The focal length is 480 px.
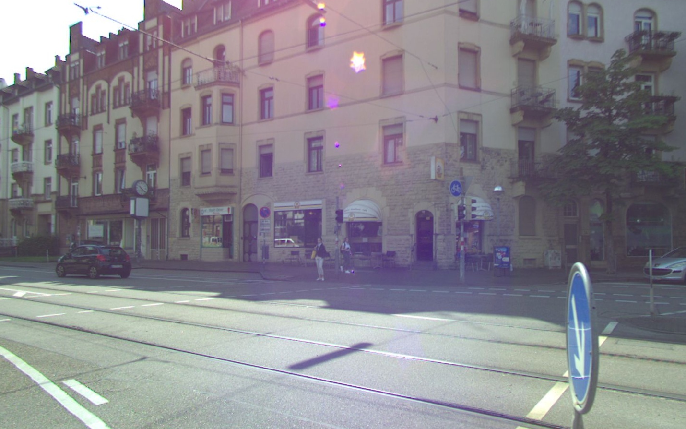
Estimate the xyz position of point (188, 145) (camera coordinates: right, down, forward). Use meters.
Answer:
(-10.76, -4.64, 33.36)

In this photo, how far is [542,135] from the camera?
24981 mm

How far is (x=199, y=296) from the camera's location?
41.4ft

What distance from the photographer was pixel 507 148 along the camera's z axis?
24.2 metres

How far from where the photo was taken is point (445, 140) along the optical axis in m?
22.6

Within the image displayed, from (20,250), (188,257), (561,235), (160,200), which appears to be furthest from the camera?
(20,250)

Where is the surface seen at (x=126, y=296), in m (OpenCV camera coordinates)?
(-5.68, 2.10, 12.50)

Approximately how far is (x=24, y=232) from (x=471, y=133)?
149 feet

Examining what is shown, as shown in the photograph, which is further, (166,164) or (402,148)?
(166,164)

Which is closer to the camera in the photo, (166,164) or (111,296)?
(111,296)

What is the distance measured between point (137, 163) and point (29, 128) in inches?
766

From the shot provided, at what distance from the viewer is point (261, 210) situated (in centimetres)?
2386

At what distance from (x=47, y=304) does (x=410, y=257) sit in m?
15.9

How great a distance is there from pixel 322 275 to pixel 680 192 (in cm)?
2101

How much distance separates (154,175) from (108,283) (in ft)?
73.9

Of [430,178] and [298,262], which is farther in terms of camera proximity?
[298,262]

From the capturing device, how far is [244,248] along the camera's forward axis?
3028cm

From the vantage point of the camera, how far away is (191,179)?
3299 cm

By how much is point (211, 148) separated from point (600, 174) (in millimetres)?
21778

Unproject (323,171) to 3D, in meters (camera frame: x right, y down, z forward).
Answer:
(-1.10, -2.31, 26.56)

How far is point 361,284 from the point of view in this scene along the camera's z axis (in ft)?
57.1

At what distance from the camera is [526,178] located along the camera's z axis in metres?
23.4

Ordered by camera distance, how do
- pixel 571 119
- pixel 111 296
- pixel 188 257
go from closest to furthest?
pixel 111 296 → pixel 571 119 → pixel 188 257
